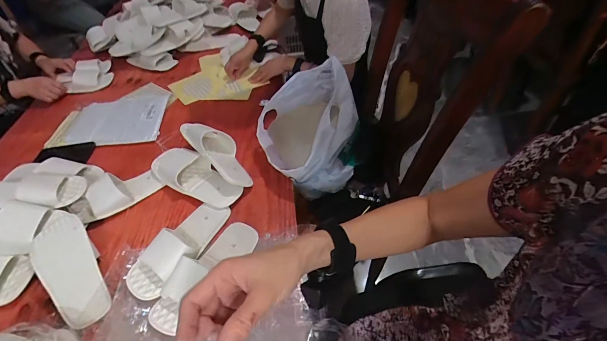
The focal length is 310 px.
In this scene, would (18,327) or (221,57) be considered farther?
(221,57)

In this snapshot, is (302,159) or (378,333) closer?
(378,333)

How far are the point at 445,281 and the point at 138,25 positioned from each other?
1.535 meters

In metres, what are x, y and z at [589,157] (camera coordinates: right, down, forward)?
(0.205, -0.009, 0.223)

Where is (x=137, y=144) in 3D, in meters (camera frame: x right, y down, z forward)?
(-0.499, -0.079, 0.935)

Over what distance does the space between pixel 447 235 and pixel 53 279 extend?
711mm

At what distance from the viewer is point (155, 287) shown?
60.5 centimetres

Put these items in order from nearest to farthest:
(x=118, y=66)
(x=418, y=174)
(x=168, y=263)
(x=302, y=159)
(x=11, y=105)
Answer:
1. (x=168, y=263)
2. (x=418, y=174)
3. (x=302, y=159)
4. (x=11, y=105)
5. (x=118, y=66)

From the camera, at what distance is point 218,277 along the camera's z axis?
0.280 m

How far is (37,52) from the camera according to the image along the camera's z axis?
137.5 cm

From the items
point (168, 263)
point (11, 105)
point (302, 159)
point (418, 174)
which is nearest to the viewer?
point (168, 263)

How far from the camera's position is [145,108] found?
1.021 m

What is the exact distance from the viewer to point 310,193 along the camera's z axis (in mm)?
860

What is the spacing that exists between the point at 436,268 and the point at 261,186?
0.465 m

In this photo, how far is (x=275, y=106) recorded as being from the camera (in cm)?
87.8

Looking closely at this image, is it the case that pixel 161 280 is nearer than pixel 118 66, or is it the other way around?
pixel 161 280

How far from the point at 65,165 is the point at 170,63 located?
676 mm

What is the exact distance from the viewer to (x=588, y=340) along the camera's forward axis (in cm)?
19.4

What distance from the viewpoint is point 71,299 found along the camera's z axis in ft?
1.942

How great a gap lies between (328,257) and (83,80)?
4.297ft

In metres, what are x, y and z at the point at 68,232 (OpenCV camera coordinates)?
(-0.478, 0.126, 0.633)

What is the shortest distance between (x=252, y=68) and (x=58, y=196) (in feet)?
2.466

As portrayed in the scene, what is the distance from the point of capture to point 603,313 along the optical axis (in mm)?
192
